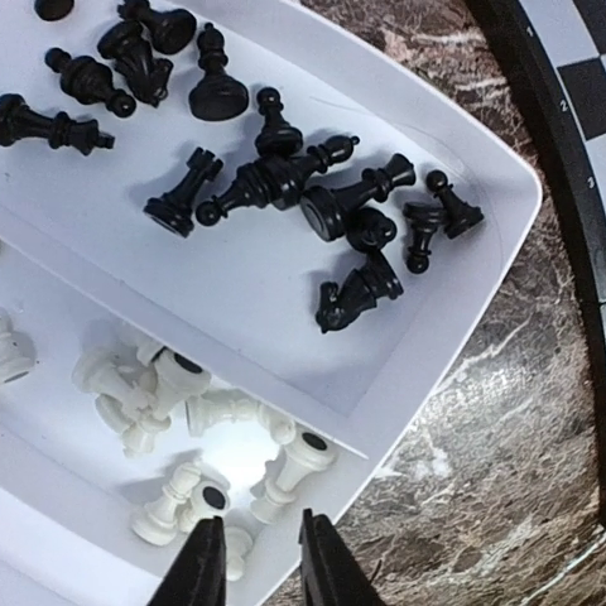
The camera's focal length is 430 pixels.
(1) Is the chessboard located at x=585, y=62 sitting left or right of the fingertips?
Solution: Right.
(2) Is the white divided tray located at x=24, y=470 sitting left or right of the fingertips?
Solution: Left.
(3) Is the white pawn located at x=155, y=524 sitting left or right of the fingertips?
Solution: Left.
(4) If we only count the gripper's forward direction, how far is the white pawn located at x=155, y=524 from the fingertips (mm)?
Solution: Approx. 38 mm.
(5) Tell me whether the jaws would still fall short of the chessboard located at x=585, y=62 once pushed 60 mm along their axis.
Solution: Yes.
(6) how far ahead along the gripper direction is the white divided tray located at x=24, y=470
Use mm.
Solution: Approx. 42 mm.
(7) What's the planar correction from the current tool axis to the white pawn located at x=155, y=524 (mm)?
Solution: Left by 39 mm and down by 49 mm.
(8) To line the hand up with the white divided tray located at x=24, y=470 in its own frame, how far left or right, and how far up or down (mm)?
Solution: Left by 91 mm and down by 30 mm.
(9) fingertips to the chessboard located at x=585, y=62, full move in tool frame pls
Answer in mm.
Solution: Right by 133 mm, up by 128 mm and forward by 90 mm.
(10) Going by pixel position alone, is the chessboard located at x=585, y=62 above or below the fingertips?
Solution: Above.
